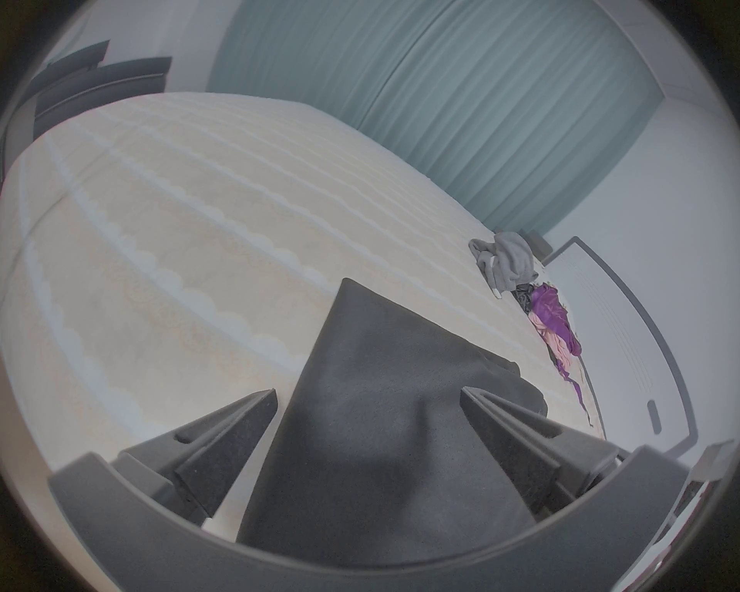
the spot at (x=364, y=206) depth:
31 centimetres.
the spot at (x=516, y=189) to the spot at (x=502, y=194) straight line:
12 centimetres.
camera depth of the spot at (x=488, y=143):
104 centimetres.
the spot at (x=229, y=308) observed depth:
12 centimetres.
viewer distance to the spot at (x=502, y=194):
125 centimetres.
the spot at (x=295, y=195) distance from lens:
23 centimetres.
